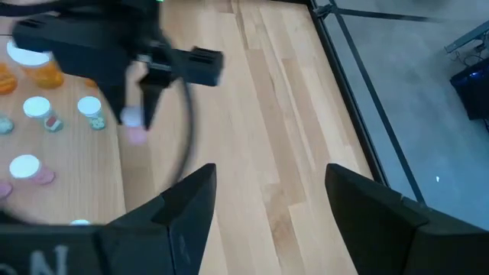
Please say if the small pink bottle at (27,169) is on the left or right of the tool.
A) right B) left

B)

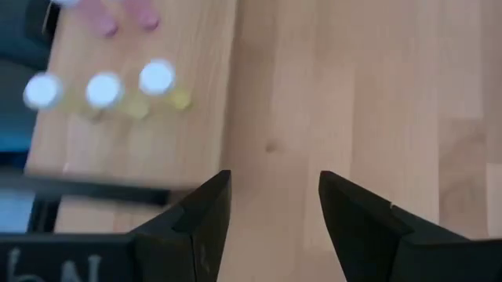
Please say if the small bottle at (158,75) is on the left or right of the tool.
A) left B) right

A)

